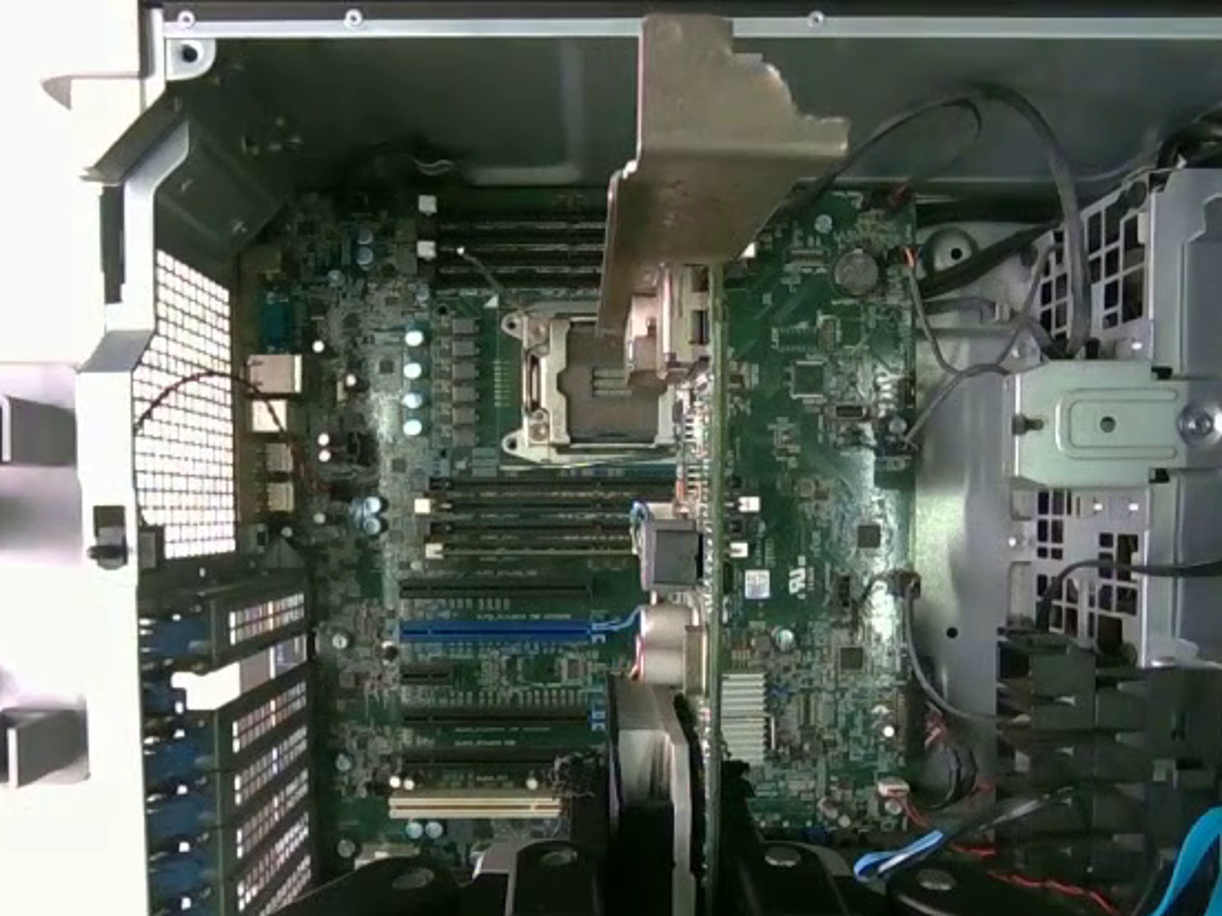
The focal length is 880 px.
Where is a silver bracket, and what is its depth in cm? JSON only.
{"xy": [1090, 422], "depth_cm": 33.2}
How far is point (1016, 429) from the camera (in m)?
0.333
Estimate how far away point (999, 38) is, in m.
0.266
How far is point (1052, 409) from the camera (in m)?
0.331
